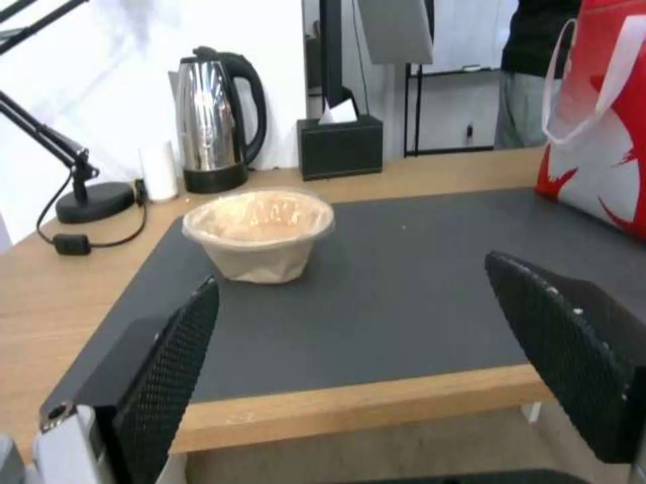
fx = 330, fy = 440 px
- Estimate depth: the surface at x=342, y=208.
A) 63.3 centimeters
B) 158.5 centimeters
C) 100.2 centimeters
D) 250.7 centimeters
- A)
- Estimate depth: the surface at x=147, y=236.
A) 29.7 centimeters
B) 57.2 centimeters
- B)
- Which is the far one, the surface at x=531, y=291 or the surface at x=501, y=440?
A) the surface at x=501, y=440
B) the surface at x=531, y=291
- A)
